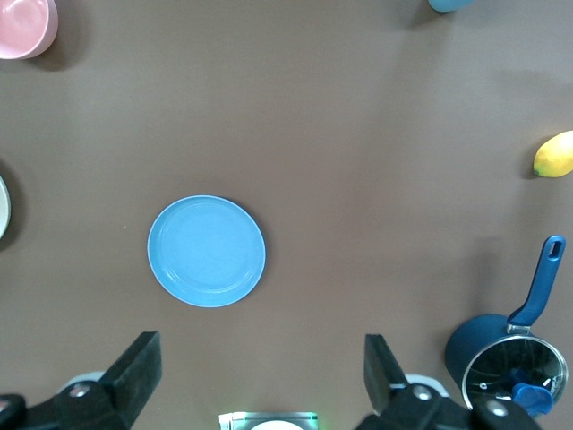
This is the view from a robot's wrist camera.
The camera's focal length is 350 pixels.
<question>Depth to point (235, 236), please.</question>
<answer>around 59.4 centimetres</answer>
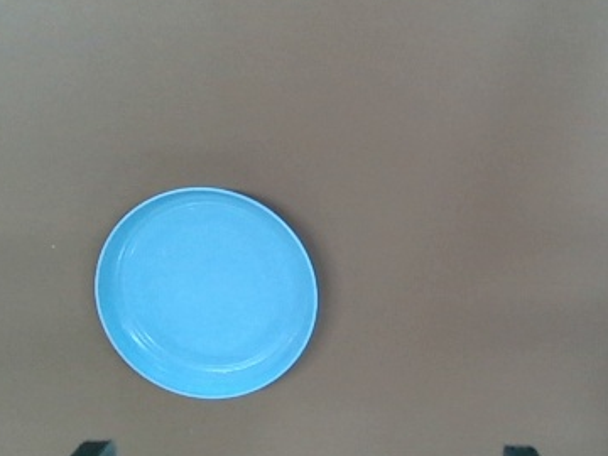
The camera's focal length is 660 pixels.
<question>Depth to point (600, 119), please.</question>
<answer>around 55.2 centimetres</answer>
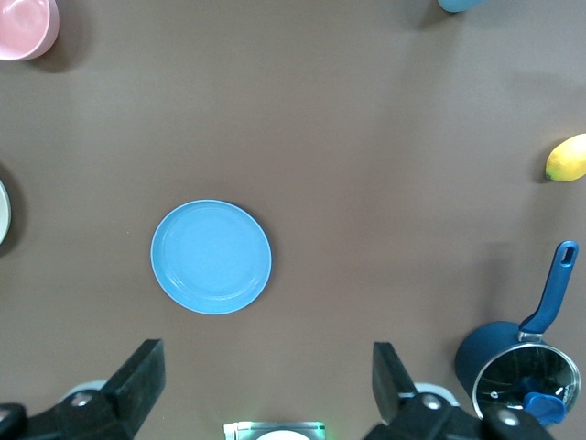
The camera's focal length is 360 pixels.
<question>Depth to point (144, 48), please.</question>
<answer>around 53.5 centimetres</answer>
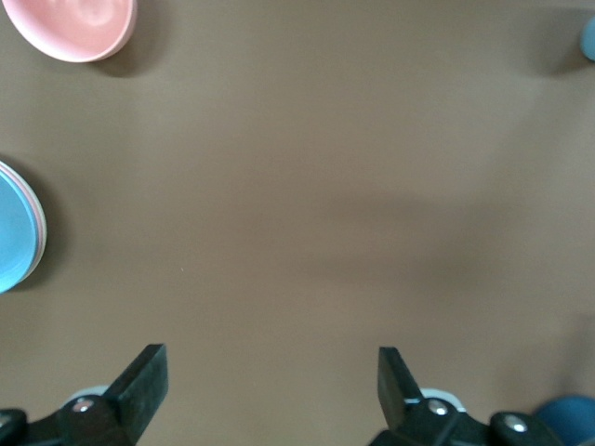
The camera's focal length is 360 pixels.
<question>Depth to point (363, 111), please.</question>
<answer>around 47.0 centimetres</answer>
